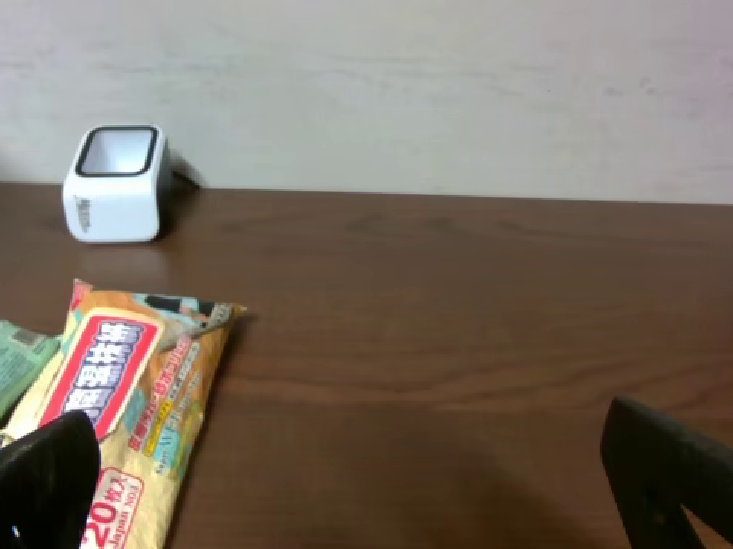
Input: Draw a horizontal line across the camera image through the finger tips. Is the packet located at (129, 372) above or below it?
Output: above
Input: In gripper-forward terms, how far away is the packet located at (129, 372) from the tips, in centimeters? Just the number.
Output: 14.9
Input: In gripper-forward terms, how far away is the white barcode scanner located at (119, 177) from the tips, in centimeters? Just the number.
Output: 38.8
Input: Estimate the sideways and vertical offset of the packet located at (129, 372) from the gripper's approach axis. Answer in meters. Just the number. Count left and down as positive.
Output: 0.116, 0.090
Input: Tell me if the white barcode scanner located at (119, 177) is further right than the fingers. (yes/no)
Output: no
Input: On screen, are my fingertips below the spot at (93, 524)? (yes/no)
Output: no
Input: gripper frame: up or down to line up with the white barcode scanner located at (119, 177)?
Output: down
